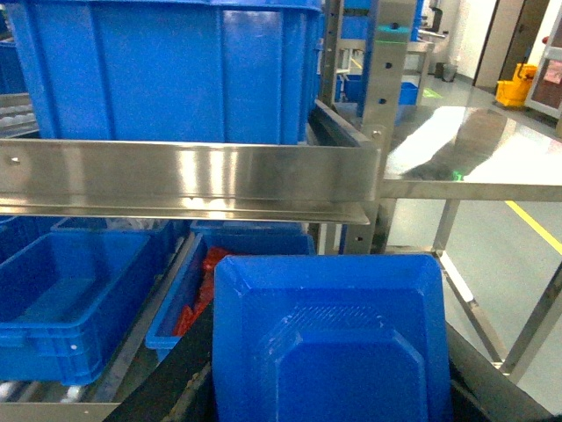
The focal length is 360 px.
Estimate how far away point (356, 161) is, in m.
0.44
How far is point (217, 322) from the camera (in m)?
0.07
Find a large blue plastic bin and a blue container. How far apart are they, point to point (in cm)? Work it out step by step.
Large blue plastic bin: at (205, 70), depth ≈ 39.7 cm
Blue container: at (322, 338), depth ≈ 6.1 cm
Difference across the image ≈ 21.2 cm
Depth difference = 39.7 − 6.1 = 33.6 cm
Straight-line distance = √(difference across the image² + depth difference²) = √(21.2² + 33.6²) = 39.7 cm
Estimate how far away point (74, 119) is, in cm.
42.2
